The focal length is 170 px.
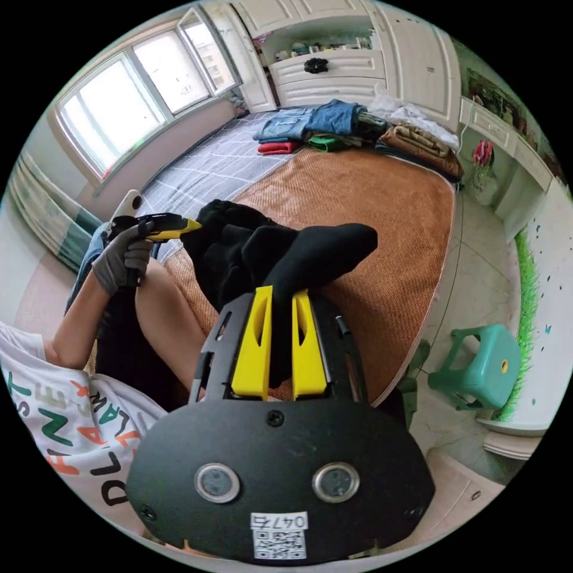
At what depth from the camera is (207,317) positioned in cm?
37.2

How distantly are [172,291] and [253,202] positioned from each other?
38.9cm

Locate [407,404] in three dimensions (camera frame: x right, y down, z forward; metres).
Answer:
(0.532, 0.510, 0.528)

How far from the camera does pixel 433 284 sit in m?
0.287

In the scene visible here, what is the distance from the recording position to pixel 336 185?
475mm

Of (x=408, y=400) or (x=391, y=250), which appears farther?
(x=408, y=400)

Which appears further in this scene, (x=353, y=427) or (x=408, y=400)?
(x=408, y=400)

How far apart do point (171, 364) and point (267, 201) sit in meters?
0.542

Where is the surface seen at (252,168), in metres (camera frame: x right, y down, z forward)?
(-0.171, -0.576, 0.661)

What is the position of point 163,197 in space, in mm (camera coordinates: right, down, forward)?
(-830, -611, 818)

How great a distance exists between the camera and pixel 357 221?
39.5cm

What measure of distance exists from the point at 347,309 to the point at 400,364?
0.486 feet

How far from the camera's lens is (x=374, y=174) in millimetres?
465

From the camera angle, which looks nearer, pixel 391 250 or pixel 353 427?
pixel 353 427

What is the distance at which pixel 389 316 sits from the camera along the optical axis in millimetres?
284

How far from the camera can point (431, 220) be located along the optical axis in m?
0.344

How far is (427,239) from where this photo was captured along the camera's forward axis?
327 millimetres

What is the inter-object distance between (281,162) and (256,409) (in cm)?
83.4

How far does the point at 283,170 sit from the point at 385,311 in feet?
2.104

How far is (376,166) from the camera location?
0.481m

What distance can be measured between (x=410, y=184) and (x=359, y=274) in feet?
1.409

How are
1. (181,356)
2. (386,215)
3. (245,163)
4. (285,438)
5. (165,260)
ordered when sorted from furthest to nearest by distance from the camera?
1. (245,163)
2. (165,260)
3. (386,215)
4. (181,356)
5. (285,438)

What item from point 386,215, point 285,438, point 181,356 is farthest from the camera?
point 386,215
